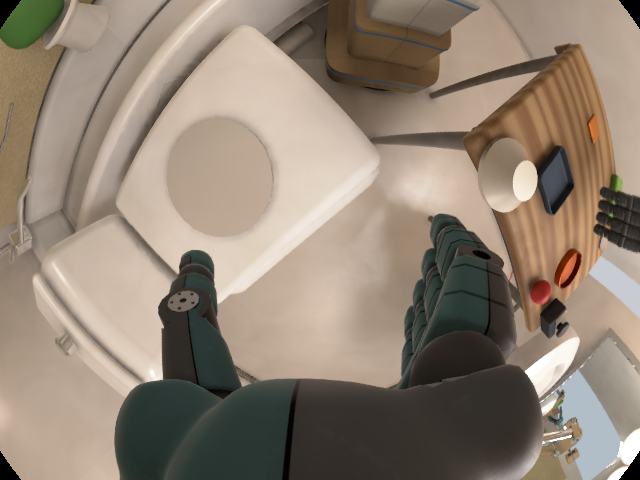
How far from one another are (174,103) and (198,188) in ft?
0.846

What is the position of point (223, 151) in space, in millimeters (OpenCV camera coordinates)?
(-241, -221, 513)

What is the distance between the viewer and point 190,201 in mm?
565

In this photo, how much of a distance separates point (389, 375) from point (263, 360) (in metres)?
1.143

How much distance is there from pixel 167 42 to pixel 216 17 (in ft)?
0.524

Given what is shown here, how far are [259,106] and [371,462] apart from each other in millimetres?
599

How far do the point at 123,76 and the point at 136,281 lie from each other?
1.096 metres

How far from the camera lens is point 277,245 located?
0.632m

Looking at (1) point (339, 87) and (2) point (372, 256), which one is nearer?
(1) point (339, 87)

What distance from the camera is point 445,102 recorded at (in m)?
0.946

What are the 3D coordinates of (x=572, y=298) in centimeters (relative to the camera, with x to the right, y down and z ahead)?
(208.1, 48.2, 102.9)

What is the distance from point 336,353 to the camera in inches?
65.40

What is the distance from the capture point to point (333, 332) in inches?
61.49

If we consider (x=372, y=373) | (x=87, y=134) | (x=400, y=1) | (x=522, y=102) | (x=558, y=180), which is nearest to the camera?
(x=522, y=102)

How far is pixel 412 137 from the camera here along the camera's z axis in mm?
538

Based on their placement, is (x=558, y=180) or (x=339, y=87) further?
(x=339, y=87)

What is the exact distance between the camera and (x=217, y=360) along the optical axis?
0.260 ft

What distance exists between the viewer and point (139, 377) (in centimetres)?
41.5

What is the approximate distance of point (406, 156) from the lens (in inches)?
42.50

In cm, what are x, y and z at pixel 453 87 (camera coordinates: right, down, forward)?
(56.3, -64.3, 71.0)

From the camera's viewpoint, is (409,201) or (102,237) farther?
(409,201)

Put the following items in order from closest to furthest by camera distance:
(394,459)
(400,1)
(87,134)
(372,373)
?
1. (394,459)
2. (400,1)
3. (87,134)
4. (372,373)

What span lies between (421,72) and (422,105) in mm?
245
